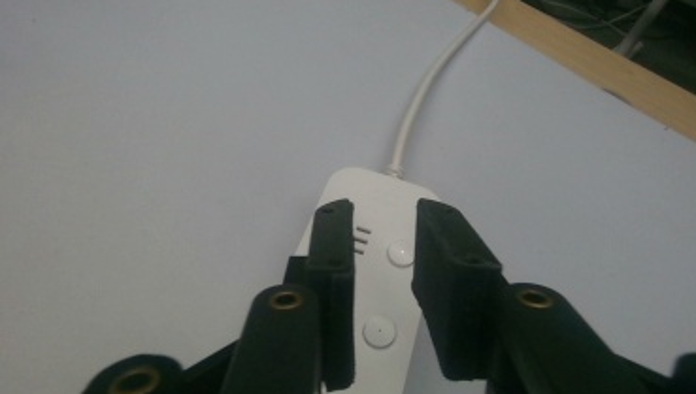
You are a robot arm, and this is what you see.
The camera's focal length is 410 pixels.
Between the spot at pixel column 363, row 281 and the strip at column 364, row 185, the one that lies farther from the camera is the strip at column 364, row 185.
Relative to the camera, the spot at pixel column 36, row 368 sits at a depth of 0.187m.
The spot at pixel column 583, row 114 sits 0.332m from the camera.
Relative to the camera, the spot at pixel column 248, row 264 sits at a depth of 0.229m.
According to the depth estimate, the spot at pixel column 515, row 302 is 0.071m from the camera.
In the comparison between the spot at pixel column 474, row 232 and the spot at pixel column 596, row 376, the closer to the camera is the spot at pixel column 596, row 376.
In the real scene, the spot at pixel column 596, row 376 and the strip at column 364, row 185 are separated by 0.180m, point to point.
